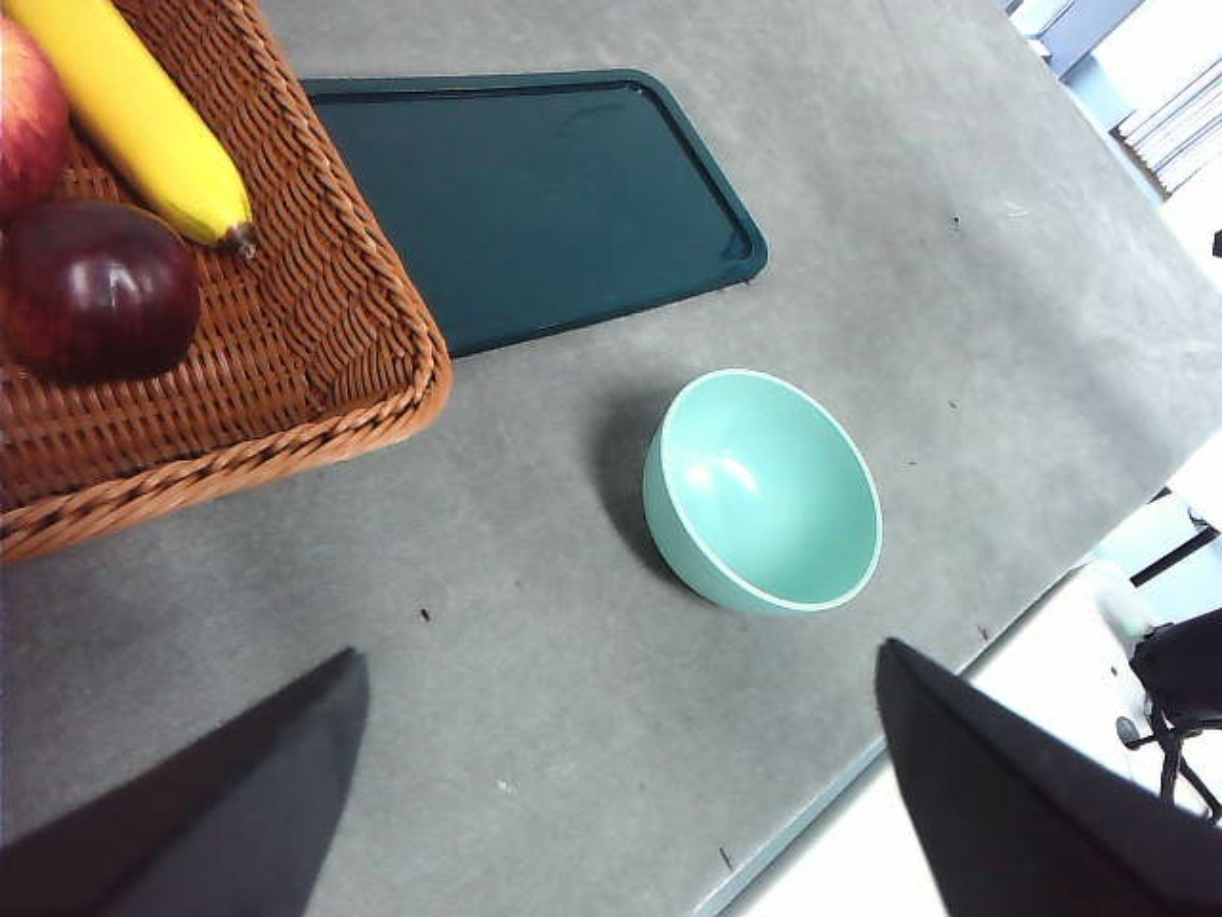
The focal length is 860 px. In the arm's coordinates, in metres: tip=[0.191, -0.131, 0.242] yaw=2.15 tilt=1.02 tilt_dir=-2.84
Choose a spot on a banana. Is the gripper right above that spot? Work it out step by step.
Banana: at (125, 100)
Spot straight below the gripper: (360, 893)
Error right in the image ≈ -0.143 m
Error up in the image ≈ 0.253 m
Image right, in the arm's axes = (cos(yaw), sin(yaw)) = (cos(2.15), sin(2.15)) = (-0.547, 0.837)
Image up, in the arm's axes = (-sin(yaw), cos(yaw)) = (-0.837, -0.547)
Move = error right · image right + error up · image up = -0.143 · (-0.547, 0.837) + 0.253 · (-0.837, -0.547) = (-0.134, -0.258) m
Target = tip + move = (0.191, -0.131) + (-0.134, -0.258) = (0.057, -0.389) m
Distance to move = √((-0.134)² + (-0.258)²) = 0.291 m
Lined up (within 0.02 m)? 0.291 ≥ 0.02, so no
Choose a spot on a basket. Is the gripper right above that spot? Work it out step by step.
Basket: at (316, 363)
Spot straight below the gripper: (360, 893)
Error right in the image ≈ -0.055 m
Error up in the image ≈ 0.189 m
Image right, in the arm's axes = (cos(yaw), sin(yaw)) = (cos(2.15), sin(2.15)) = (-0.547, 0.837)
Image up, in the arm's axes = (-sin(yaw), cos(yaw)) = (-0.837, -0.547)
Move = error right · image right + error up · image up = -0.055 · (-0.547, 0.837) + 0.189 · (-0.837, -0.547) = (-0.128, -0.149) m
Target = tip + move = (0.191, -0.131) + (-0.128, -0.149) = (0.063, -0.280) m
Distance to move = √((-0.128)² + (-0.149)²) = 0.196 m
Lined up (within 0.02 m)? 0.196 ≥ 0.02, so no
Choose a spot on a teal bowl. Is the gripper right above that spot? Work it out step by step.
Teal bowl: at (760, 497)
Spot straight below the gripper: (360, 893)
Error right in the image ≈ 0.171 m
Error up in the image ≈ 0.194 m
Image right, in the arm's axes = (cos(yaw), sin(yaw)) = (cos(2.15), sin(2.15)) = (-0.547, 0.837)
Image up, in the arm's axes = (-sin(yaw), cos(yaw)) = (-0.837, -0.547)
Move = error right · image right + error up · image up = 0.171 · (-0.547, 0.837) + 0.194 · (-0.837, -0.547) = (-0.256, 0.037) m
Target = tip + move = (0.191, -0.131) + (-0.256, 0.037) = (-0.065, -0.094) m
Distance to move = √((-0.256)² + 0.037²) = 0.259 m
Lined up (within 0.02 m)? 0.259 ≥ 0.02, so no
